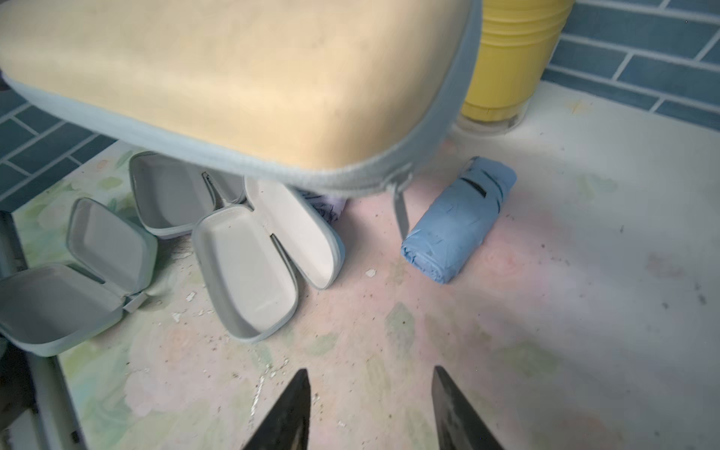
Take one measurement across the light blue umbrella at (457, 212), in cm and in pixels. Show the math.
Real size: about 6.3 cm
Edge pixels: (437, 197), (486, 235)
Size in the image = sqrt((486 - 437)^2 + (235 - 197)^2) = 62 px
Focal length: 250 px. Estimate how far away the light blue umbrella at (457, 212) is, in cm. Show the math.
Depth = focal length * real size / size in the image = 250 * 6.3 / 62 = 25.4 cm
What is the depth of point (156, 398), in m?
0.262
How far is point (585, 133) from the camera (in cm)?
35.0
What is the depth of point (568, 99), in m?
0.382
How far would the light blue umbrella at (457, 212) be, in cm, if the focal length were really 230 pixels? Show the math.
Depth = focal length * real size / size in the image = 230 * 6.3 / 62 = 23.4 cm
